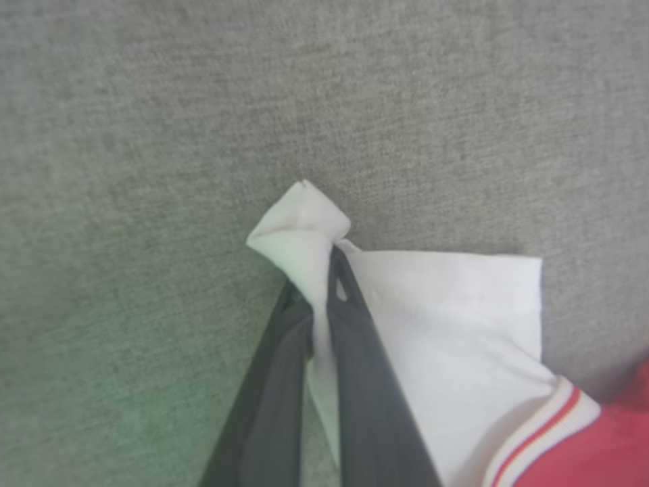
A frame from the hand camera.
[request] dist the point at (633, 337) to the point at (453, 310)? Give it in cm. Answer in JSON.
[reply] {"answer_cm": 8.8}
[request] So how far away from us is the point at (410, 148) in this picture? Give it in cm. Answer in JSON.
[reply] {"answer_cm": 8.9}
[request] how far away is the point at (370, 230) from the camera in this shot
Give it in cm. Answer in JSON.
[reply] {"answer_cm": 9.3}
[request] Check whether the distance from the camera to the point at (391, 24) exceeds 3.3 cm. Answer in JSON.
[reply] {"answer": true}
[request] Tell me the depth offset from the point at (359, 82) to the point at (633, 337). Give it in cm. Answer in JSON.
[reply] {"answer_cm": 4.4}
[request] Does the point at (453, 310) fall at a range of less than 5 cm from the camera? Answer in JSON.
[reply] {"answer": false}
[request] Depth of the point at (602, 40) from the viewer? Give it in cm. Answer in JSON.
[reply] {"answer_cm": 9.1}
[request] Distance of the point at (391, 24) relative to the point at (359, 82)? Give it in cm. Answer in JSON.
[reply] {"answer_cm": 1.7}
